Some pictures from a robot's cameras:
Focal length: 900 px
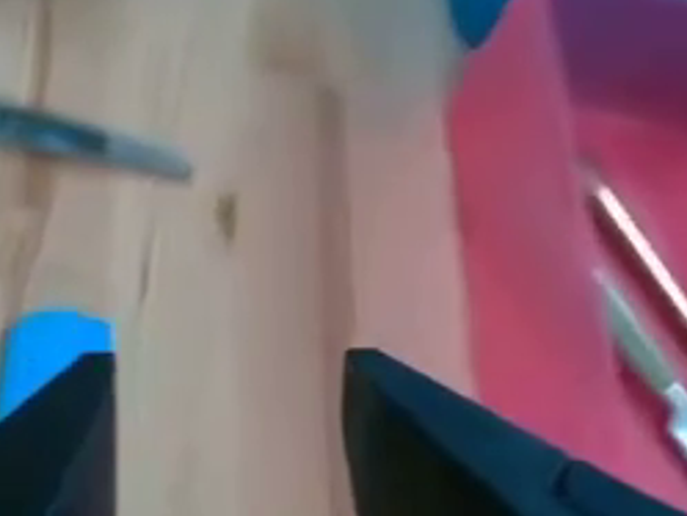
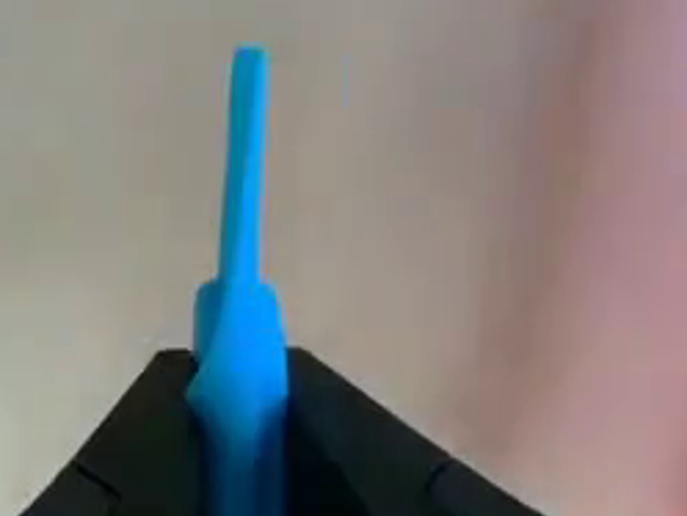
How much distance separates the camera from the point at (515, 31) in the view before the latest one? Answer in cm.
34.2
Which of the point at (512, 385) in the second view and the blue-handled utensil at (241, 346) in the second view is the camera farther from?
point at (512, 385) in the second view
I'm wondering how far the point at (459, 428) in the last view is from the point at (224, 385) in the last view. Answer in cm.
9.0
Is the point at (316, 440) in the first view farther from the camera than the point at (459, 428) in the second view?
Yes.
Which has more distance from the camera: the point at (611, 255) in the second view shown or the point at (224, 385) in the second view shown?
point at (611, 255) in the second view shown
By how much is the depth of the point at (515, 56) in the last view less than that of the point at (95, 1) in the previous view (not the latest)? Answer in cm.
16.8
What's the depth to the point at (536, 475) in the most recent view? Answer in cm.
18.2
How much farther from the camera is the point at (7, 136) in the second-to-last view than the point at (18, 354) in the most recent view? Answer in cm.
14.2
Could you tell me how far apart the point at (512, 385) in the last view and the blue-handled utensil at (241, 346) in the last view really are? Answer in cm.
9.2
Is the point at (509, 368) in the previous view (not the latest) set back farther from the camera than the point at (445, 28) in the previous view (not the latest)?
No.
